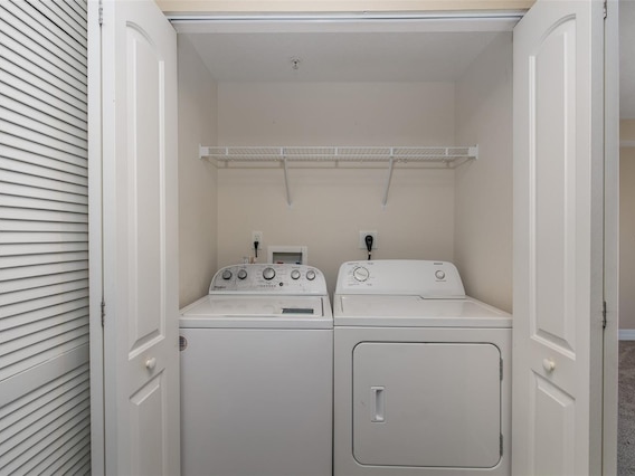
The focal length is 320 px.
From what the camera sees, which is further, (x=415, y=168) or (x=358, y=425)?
(x=415, y=168)

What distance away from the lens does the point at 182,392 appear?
155 cm

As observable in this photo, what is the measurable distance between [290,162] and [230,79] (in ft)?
2.42

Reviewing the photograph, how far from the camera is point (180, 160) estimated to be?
1756mm

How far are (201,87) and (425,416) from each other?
228cm

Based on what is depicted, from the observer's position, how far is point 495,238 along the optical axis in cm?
179

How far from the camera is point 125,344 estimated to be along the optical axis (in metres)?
1.10

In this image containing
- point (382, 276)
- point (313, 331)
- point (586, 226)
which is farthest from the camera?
point (382, 276)

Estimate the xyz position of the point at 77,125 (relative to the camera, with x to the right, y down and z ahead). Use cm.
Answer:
(-83, -39, 112)

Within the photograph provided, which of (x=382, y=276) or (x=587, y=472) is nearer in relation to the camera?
(x=587, y=472)

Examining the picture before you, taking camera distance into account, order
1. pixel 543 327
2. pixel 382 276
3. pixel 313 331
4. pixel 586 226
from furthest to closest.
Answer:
pixel 382 276
pixel 313 331
pixel 543 327
pixel 586 226

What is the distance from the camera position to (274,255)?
2.41 m

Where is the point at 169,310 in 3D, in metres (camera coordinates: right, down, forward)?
(-0.64, 0.31, 1.41)

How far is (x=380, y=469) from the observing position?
1546mm

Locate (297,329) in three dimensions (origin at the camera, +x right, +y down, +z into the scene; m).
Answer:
(-0.09, 0.43, 1.53)

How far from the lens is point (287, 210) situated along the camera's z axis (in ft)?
7.92

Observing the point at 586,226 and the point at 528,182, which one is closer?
the point at 586,226

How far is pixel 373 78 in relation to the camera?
7.58 feet

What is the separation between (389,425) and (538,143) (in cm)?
139

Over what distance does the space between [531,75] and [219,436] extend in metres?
2.12

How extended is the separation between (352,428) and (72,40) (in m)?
1.92

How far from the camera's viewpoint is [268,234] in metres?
2.41

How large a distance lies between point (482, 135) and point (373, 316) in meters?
1.30
